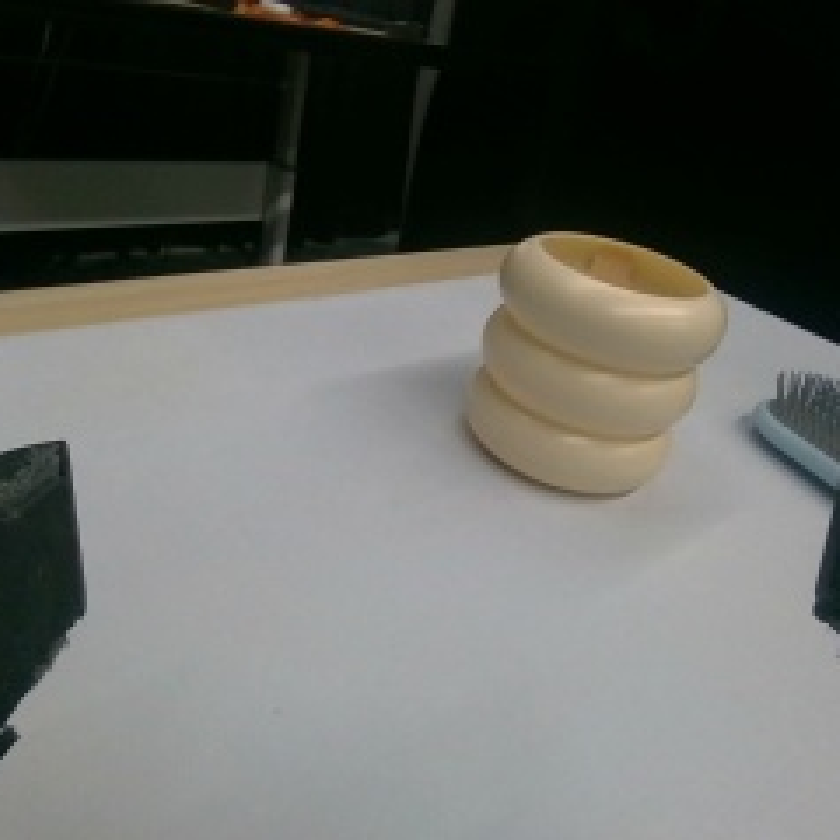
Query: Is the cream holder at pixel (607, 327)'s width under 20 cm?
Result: Yes
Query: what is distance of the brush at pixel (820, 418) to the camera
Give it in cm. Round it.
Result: Roughly 44 cm
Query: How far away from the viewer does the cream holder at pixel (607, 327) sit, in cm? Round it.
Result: Roughly 31 cm
